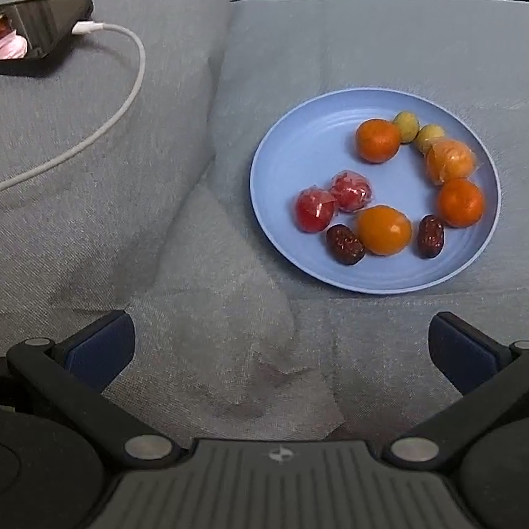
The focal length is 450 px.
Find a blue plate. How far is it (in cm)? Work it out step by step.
Pixel: (309, 146)
Edges: (250, 191), (499, 191)
Apparent span = 499 − 250 = 249 px
True span ≈ 19.9 cm
Distance from the camera = focal length × true span ÷ apparent span = 450 × 19.9 ÷ 249 = 36.0 cm
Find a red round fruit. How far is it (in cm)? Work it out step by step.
Pixel: (316, 203)
Edges: (315, 186), (315, 232)
Apparent span = 232 − 186 = 46 px
True span ≈ 3.4 cm
Distance from the camera = focal length × true span ÷ apparent span = 450 × 3.4 ÷ 46 = 33.3 cm
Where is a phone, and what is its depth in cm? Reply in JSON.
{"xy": [15, 38], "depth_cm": 26.2}
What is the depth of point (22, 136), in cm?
23.7
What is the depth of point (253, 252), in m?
0.332
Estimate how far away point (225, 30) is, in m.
0.405
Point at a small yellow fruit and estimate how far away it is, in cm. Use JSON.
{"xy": [408, 124], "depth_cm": 38.0}
